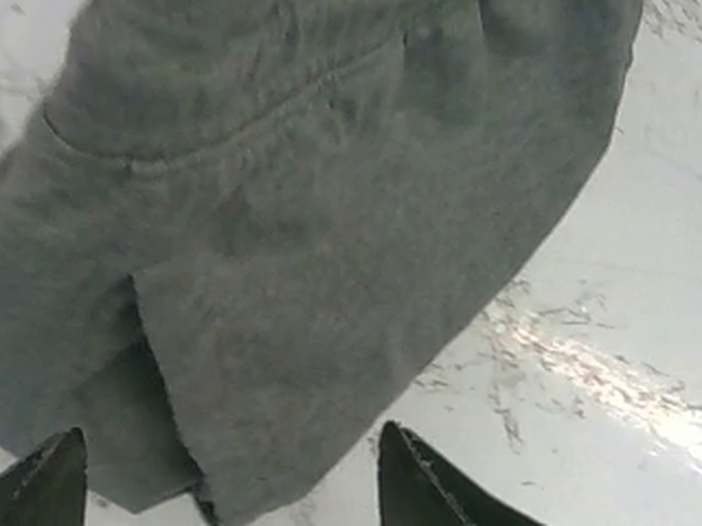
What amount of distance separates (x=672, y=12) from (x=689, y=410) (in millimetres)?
175

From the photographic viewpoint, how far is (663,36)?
403 millimetres

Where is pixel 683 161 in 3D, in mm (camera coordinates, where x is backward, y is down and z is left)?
(-389, -42, -139)

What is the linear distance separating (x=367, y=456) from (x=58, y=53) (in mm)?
235

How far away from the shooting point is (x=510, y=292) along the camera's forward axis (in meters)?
0.373

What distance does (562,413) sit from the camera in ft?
1.185

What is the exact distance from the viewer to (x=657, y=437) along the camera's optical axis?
1.179ft

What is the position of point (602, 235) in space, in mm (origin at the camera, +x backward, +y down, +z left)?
(-380, -11, -104)

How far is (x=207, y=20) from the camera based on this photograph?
0.159 m

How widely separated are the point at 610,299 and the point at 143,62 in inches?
10.39

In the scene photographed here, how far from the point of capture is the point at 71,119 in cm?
16.4

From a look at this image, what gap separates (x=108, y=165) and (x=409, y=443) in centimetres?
8.2

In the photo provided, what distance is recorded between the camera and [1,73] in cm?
39.9

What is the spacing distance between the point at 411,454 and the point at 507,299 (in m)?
0.251

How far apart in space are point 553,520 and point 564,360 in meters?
0.066

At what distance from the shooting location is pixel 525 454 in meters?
0.357

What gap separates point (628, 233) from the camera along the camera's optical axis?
380mm

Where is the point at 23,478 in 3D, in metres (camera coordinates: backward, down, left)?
(-0.113, 0.030, 0.045)
